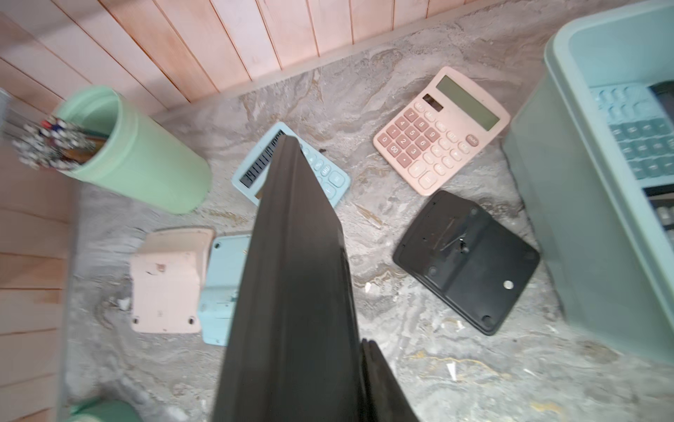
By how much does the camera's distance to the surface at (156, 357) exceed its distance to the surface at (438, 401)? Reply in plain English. Roughly 6.6 centimetres farther from the camera.
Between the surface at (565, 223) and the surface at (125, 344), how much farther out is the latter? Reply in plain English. My estimate is 11.5 centimetres.
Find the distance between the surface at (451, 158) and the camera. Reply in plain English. It's roughly 32.2 centimetres from the lens.
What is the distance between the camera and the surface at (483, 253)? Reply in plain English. Maybe 28.6 centimetres.
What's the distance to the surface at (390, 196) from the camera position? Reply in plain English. Depth: 34.2 centimetres.
